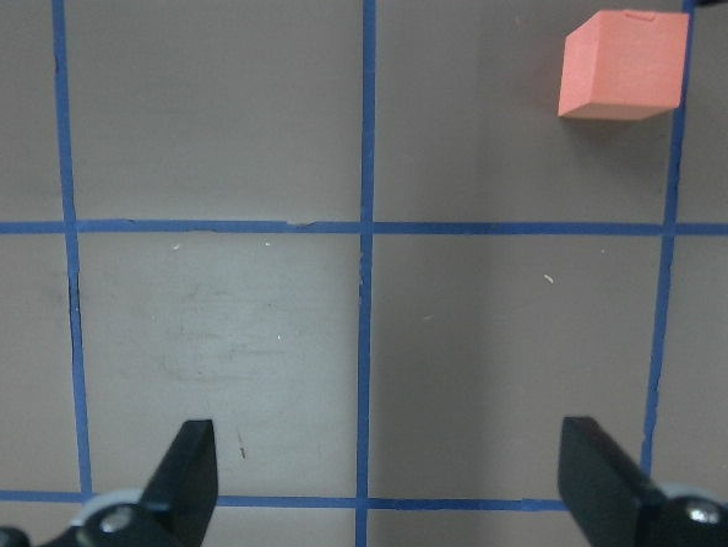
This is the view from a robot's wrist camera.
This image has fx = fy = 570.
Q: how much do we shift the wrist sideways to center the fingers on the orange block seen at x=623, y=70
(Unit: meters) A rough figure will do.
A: right: 0.17 meters
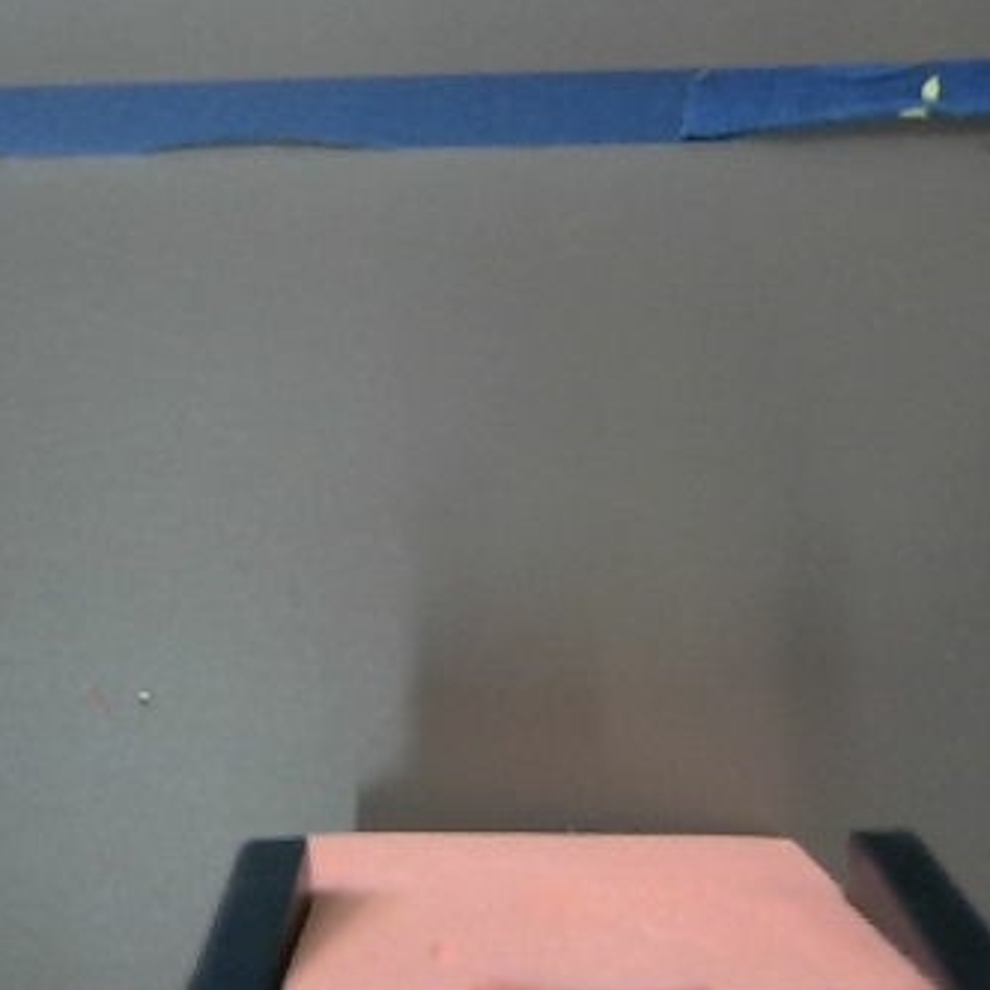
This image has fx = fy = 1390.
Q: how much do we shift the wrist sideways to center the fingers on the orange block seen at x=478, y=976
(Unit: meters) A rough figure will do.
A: left: 0.01 meters
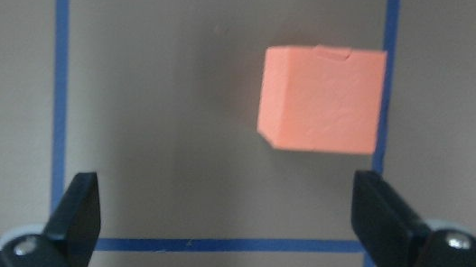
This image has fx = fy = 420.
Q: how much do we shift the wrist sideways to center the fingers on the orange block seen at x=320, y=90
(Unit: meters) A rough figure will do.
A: right: 0.06 meters
